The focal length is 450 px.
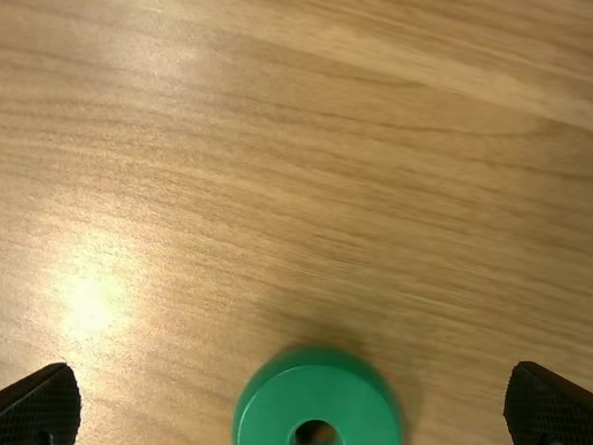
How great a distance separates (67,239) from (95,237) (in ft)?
0.04

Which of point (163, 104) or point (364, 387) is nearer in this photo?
point (364, 387)

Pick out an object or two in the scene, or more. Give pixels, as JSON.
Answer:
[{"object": "dark green ring", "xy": [318, 428]}]

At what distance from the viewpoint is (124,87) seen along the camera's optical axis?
0.17m

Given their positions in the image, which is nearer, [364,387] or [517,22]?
[364,387]

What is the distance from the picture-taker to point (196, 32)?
6.63 inches

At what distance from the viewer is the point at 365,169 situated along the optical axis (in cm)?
16.5

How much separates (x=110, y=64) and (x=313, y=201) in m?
0.09

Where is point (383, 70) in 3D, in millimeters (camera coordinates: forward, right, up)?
(166, 32, 56)

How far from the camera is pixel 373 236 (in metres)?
0.17

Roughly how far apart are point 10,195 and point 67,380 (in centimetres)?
11.0

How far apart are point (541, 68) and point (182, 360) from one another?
0.17 meters

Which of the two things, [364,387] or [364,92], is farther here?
[364,92]

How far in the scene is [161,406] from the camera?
16.6 centimetres

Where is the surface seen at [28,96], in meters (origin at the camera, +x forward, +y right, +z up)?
(0.170, -0.104, 0.049)

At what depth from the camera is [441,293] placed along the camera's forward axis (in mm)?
164

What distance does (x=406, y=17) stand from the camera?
0.544 ft

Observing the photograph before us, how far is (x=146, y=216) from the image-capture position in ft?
0.55
